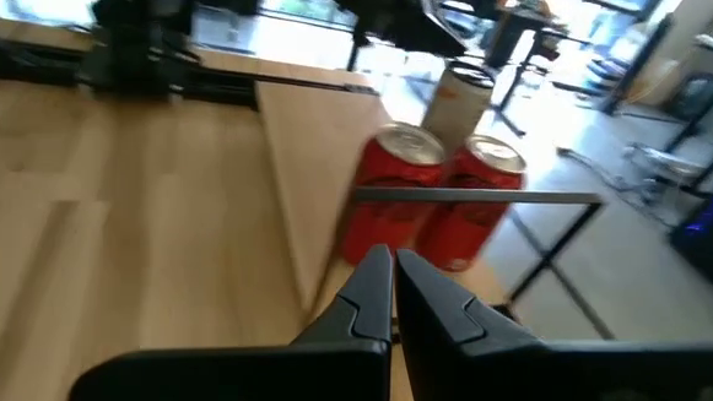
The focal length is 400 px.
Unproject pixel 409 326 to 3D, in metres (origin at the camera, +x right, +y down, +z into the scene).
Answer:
(0.011, 0.027, 0.085)

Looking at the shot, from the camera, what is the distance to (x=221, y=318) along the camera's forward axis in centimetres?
33.5

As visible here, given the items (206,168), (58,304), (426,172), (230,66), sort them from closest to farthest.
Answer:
(426,172)
(58,304)
(206,168)
(230,66)

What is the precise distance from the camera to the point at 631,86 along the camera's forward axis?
4041mm

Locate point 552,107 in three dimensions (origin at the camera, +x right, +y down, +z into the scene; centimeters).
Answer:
(190.1, -90.3, 379.4)

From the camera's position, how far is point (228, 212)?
1.408 ft

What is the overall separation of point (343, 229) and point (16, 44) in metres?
0.590

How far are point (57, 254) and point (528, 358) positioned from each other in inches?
15.90

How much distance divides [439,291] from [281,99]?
521 mm

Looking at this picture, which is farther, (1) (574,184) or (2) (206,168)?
(1) (574,184)

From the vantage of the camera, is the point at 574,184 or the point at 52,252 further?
the point at 574,184

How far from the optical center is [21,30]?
1.945ft

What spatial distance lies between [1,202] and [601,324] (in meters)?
1.996

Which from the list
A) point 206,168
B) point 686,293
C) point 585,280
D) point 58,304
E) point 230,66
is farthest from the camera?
point 686,293

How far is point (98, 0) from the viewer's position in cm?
47.4

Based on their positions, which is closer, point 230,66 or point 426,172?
point 426,172

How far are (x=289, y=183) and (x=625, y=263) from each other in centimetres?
229.9

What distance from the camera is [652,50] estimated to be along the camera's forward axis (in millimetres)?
3766

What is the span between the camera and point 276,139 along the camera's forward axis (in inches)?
18.91

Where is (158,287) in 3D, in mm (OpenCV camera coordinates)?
(-168, 74, 341)

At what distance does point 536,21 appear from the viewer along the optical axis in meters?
2.544

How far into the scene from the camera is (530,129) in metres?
3.213

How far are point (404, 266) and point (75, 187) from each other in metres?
0.426
